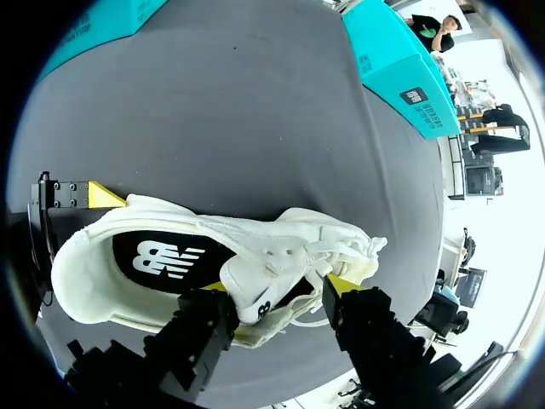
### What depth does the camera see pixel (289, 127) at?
19.4 cm

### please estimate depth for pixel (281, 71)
18.5 cm

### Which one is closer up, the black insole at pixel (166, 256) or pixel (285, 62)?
the black insole at pixel (166, 256)

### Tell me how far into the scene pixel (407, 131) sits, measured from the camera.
34.5 cm

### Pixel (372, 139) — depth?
26.7 cm

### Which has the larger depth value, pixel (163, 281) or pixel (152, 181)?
pixel (152, 181)

